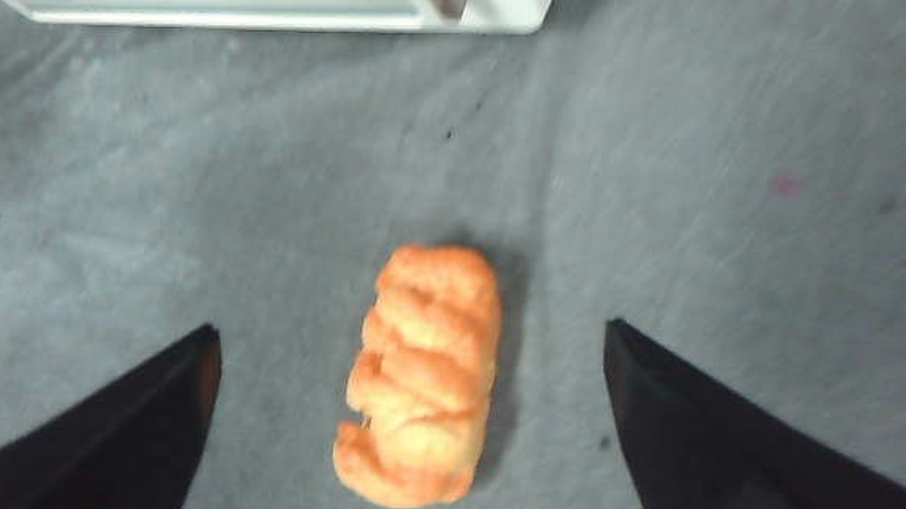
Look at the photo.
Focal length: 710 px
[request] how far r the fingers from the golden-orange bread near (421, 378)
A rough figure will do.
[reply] Distance is 17cm.
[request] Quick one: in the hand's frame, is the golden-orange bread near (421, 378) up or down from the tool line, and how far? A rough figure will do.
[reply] It's 10cm down.
